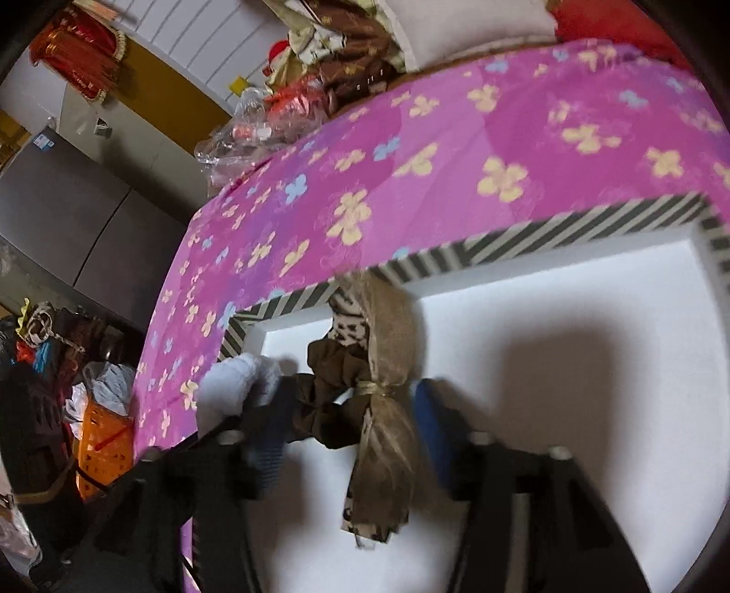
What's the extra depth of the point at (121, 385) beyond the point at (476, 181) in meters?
0.649
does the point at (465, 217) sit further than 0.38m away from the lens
No
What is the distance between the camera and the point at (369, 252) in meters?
0.203
